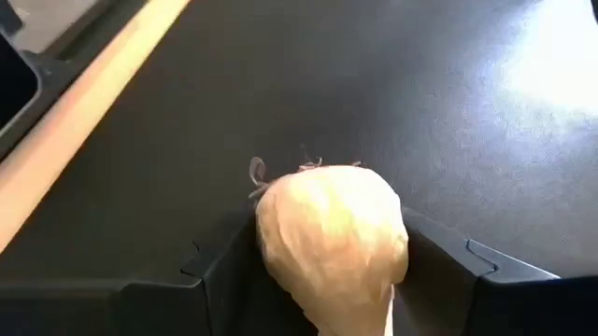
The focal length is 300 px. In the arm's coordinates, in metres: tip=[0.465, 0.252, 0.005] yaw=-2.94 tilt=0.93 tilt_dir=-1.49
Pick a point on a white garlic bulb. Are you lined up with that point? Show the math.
White garlic bulb: pixel (332, 237)
Going straight down, the gripper lands at: (328, 220)
Offset right in the image ≈ -0.006 m
Offset up in the image ≈ -0.015 m
Image right, in the arm's axes = (cos(yaw), sin(yaw)) = (cos(-2.94), sin(-2.94)) = (-0.980, -0.200)
Image up, in the arm's axes = (-sin(yaw), cos(yaw)) = (0.200, -0.980)
Move = offset right × image right + offset up × image up = -0.006 × (-0.980, -0.200) + (-0.015) × (0.200, -0.980) = (0.003, 0.016) m
Goal = tip + move = (0.465, 0.252) + (0.003, 0.016) = (0.468, 0.268) m
Distance to move = √(0.003² + 0.016²) = 0.016 m
Lined up (within 0.02 m)? 0.016 < 0.02, so yes
